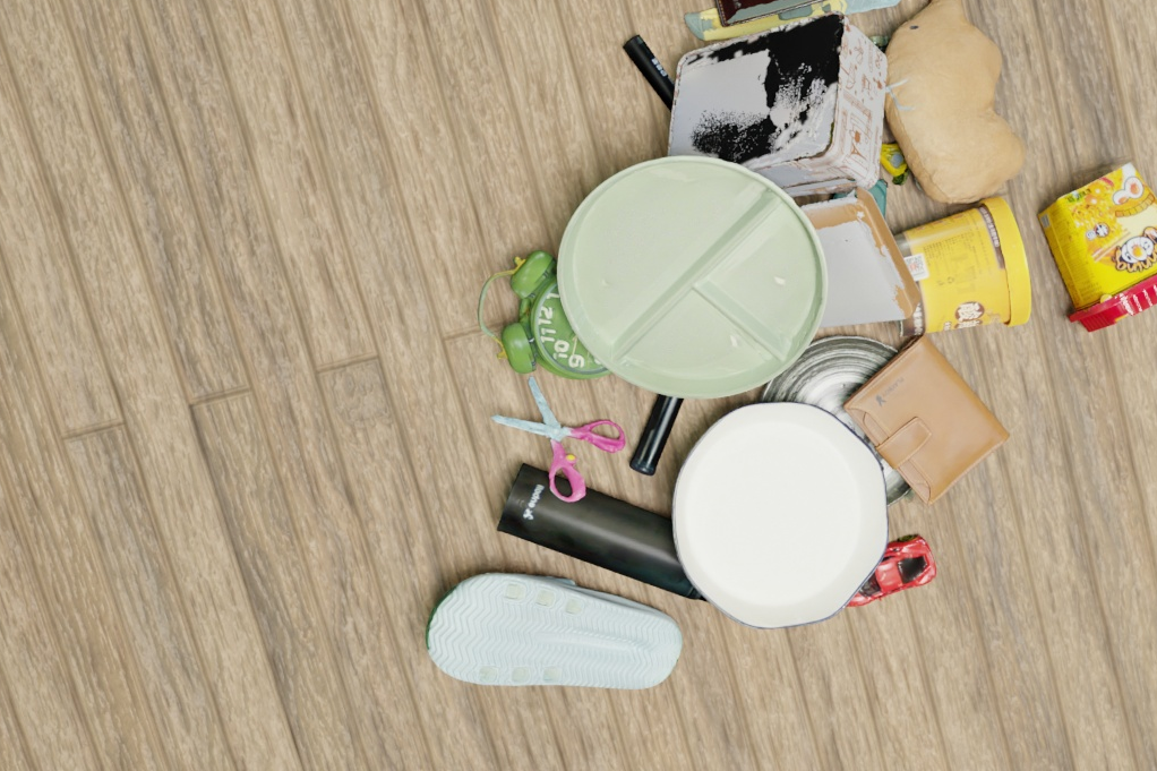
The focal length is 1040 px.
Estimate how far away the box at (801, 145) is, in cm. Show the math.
Endpoints: (781, 26), (823, 329)
Physical size ≈ 26.5 cm
Apparent size = √((823 - 781)² + (329 - 26)²) = 306 px
Distance = focal length · physical size / apparent size = 1040 · 26.5 / 306 = 90.1 cm
